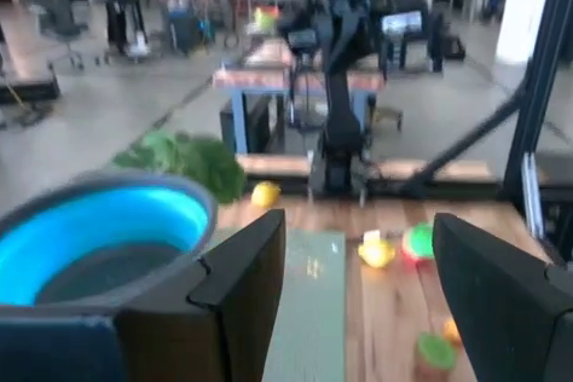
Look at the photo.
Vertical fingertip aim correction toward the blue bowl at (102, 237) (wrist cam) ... Down.
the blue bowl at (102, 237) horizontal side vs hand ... Left.
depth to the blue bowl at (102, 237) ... 41 cm.
